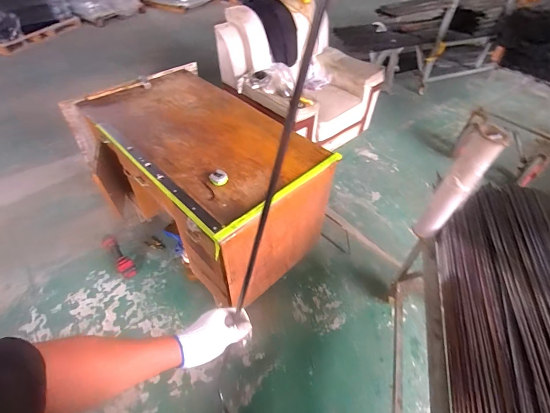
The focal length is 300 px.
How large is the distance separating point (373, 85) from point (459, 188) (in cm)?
172.7

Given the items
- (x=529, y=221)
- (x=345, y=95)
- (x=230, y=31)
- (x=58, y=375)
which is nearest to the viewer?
(x=58, y=375)

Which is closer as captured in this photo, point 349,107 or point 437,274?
point 437,274

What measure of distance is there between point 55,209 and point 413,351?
8.127ft

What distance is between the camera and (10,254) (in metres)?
1.95

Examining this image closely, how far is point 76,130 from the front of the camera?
5.595 ft

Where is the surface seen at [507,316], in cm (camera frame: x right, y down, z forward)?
(78.9, 37.1, 101.9)

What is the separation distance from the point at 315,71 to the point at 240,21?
0.75 meters

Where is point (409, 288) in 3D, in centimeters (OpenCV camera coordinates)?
(67.4, 41.0, 150.9)

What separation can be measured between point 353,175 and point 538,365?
1692 mm

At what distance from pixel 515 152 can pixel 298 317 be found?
212.2cm

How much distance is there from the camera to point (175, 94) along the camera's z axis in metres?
1.69

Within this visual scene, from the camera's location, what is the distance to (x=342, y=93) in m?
2.60

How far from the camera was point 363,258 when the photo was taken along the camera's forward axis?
6.283 feet

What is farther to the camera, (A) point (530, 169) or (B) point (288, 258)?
(A) point (530, 169)

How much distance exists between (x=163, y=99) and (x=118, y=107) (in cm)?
24.5

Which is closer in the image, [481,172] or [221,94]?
[481,172]

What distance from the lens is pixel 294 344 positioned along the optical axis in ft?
4.95

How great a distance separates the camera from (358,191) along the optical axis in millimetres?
2345

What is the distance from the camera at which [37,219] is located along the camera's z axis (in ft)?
6.89

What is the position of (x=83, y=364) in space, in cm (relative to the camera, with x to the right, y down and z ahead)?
(-26.7, 22.0, 41.9)

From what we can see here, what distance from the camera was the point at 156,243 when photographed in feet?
6.29

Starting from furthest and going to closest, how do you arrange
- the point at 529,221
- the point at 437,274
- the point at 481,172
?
the point at 529,221, the point at 437,274, the point at 481,172
